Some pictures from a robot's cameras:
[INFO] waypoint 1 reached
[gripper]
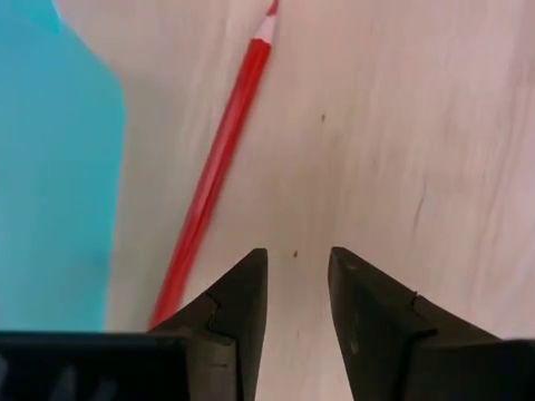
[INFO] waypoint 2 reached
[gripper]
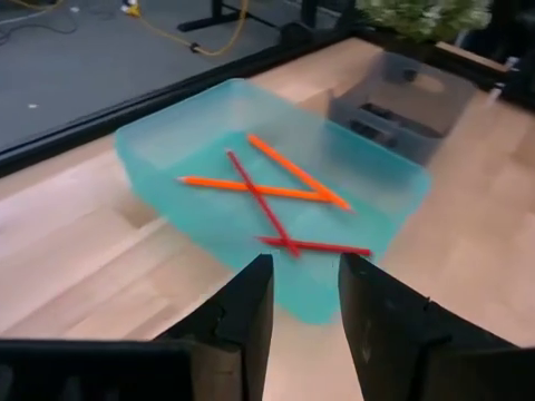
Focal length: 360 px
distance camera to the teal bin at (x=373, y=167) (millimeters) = 388
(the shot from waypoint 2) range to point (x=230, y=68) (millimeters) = 563
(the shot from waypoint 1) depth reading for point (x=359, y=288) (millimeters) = 76
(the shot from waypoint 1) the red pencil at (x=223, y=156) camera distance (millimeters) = 120
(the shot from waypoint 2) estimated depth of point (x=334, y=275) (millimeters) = 330
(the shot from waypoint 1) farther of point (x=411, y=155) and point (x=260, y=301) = point (x=411, y=155)
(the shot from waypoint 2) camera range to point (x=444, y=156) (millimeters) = 489
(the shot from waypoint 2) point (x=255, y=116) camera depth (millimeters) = 447
